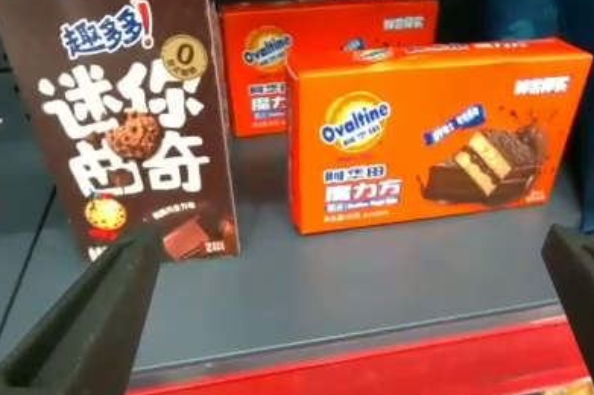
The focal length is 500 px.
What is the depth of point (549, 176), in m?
0.322
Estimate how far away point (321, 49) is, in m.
0.395
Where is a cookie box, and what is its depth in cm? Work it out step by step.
Location: (134, 125)
Endpoints: (36, 127), (222, 110)
Apparent span = √((222 - 36)² + (127 - 110)²) = 187 px
Physical span ≈ 8.7 cm
Depth = focal length · physical span / apparent span = 500 · 8.7 / 187 = 23.3 cm
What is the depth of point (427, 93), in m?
0.268
